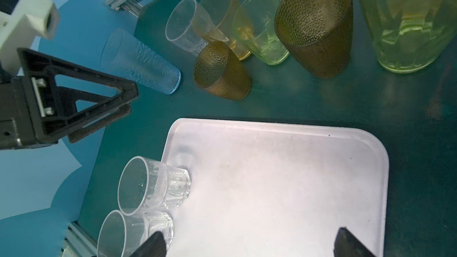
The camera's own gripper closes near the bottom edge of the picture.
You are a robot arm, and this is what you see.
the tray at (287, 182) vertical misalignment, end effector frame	down: 3.5 inches
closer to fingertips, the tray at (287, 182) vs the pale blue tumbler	tray
